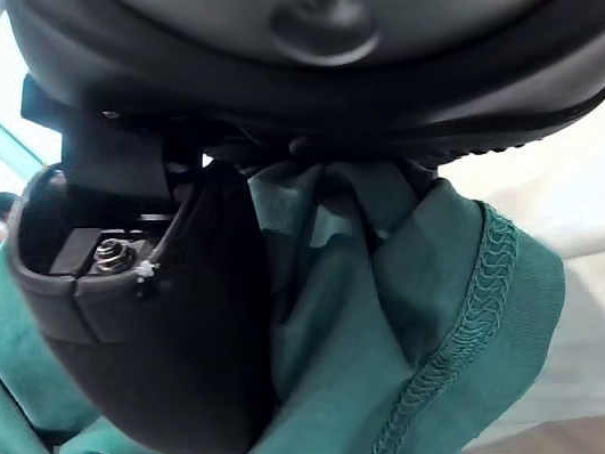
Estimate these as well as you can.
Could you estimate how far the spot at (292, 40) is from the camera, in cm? roughly 4.7cm
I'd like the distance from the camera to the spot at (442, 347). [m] roughly 0.076m
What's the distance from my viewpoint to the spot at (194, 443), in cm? roughly 6.3cm
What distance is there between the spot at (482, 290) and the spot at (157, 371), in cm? roughly 6.6cm
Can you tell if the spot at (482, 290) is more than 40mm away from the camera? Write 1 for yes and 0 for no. 1
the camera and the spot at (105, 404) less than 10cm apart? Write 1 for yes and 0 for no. 1
